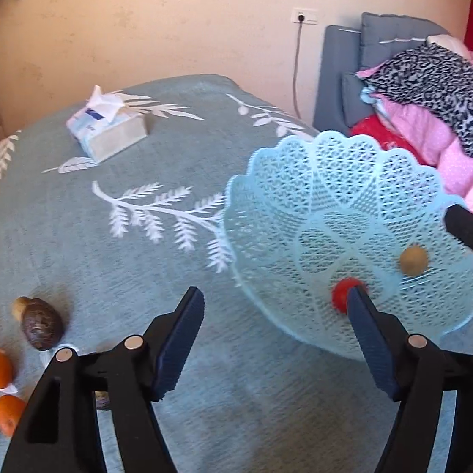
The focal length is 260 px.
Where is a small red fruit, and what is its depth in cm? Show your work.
Position in the image: (340, 295)
Edge pixels: (333, 307), (358, 279)
Span in pixels = sqrt((358 - 333)**2 + (307 - 279)**2) = 38 px
Actual span ~ 2.7 cm
Depth = focal length * actual span / span in pixels = 260 * 2.7 / 38 = 18.5 cm
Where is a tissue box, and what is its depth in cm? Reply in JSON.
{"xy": [107, 129], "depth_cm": 27.4}
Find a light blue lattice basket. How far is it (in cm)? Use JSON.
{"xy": [321, 179], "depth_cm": 25.8}
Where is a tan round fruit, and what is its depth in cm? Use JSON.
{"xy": [413, 260], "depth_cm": 19.8}
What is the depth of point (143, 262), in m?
0.202
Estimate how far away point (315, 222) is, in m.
0.244
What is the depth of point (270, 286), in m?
0.171
